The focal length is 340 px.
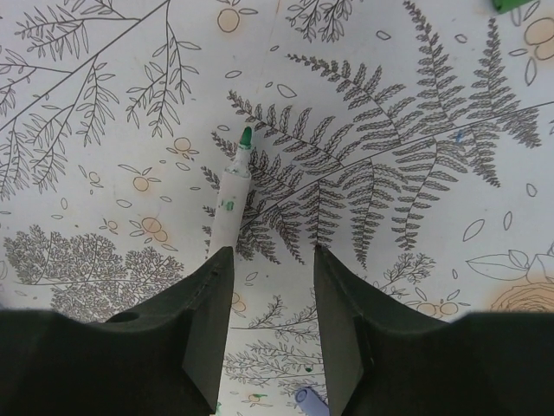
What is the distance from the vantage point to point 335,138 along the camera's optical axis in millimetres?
139

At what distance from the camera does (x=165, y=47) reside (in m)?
0.14

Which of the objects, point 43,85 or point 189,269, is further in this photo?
point 189,269

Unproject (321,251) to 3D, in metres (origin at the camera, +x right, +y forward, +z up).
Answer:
(0.018, 0.139, -0.016)

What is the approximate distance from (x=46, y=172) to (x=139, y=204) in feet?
0.18

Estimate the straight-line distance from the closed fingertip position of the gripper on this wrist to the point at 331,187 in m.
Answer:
0.04

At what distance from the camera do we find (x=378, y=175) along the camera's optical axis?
143 mm

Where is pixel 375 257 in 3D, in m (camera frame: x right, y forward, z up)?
(0.047, 0.163, -0.022)

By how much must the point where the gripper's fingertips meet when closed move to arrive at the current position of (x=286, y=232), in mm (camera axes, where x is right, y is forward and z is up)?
(6, 17, 9)

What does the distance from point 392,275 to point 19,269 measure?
23.5 cm

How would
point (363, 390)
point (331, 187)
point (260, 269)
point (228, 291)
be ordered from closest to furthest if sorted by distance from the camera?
point (363, 390) → point (228, 291) → point (331, 187) → point (260, 269)

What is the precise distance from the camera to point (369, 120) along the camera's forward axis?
0.438 feet

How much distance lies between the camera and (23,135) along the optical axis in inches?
6.74

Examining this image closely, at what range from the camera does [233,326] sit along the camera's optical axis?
207 mm

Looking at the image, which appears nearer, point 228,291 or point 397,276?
point 228,291

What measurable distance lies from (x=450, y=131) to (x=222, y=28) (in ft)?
0.31

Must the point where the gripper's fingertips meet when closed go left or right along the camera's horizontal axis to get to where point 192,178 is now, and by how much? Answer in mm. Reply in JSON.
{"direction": "left", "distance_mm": 39}

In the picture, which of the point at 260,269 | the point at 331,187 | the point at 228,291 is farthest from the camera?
the point at 260,269

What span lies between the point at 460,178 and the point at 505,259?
46mm

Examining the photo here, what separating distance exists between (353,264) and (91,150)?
14.1 cm

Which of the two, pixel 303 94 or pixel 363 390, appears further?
pixel 303 94

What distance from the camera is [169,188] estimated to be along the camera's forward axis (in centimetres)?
16.8

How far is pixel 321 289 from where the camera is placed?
0.395ft

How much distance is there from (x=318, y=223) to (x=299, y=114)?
2.01 inches

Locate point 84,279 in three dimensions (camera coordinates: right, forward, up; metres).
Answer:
(-0.123, 0.215, -0.043)

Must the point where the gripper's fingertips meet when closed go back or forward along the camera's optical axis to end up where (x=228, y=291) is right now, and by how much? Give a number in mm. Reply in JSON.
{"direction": "back", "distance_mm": 19}

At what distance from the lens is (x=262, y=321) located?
0.655ft
